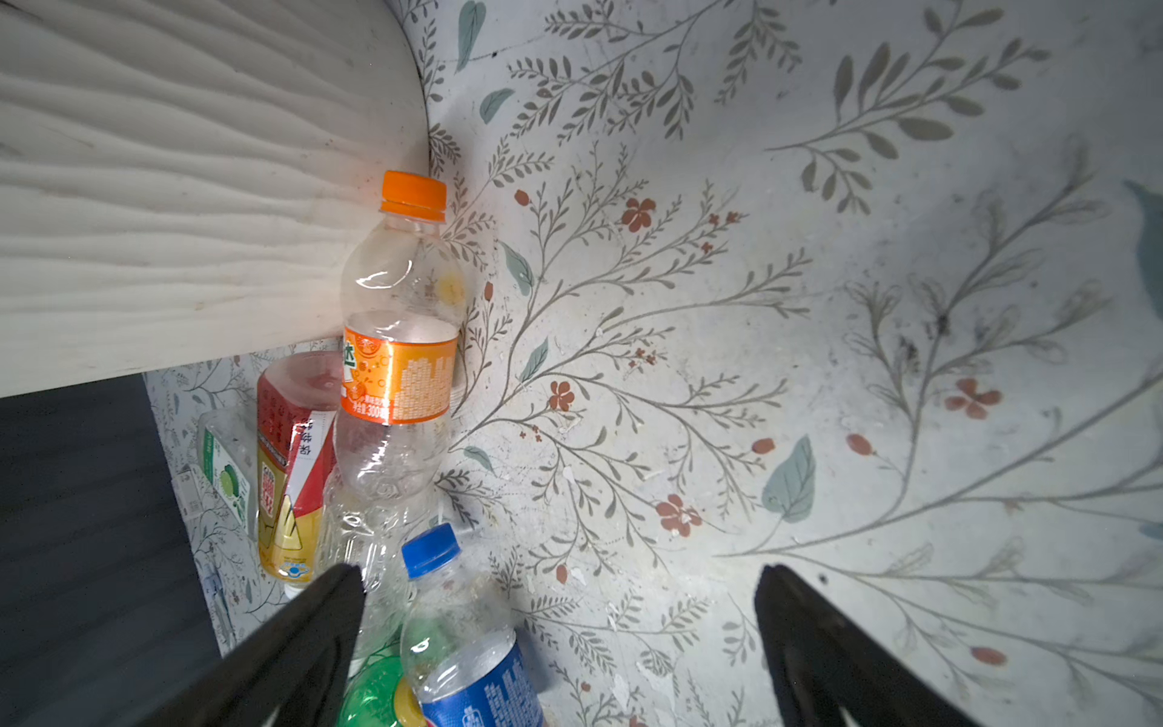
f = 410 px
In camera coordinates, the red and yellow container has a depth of 0.238 metres.
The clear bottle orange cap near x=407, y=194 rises 0.045 metres from the table.
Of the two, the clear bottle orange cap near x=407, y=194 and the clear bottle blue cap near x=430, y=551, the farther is the clear bottle blue cap.
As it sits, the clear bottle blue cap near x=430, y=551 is 0.041 metres tall.
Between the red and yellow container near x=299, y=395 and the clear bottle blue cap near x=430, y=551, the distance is 0.113 metres.
